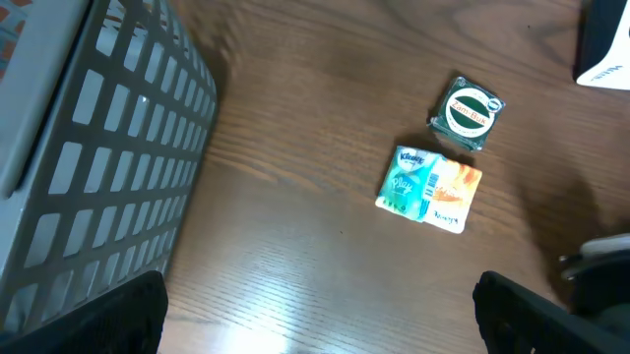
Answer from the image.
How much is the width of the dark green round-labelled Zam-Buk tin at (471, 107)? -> 0.062 metres.
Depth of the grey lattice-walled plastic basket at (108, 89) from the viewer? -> 0.169 metres.
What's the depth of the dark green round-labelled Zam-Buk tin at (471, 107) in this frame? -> 0.359 metres.
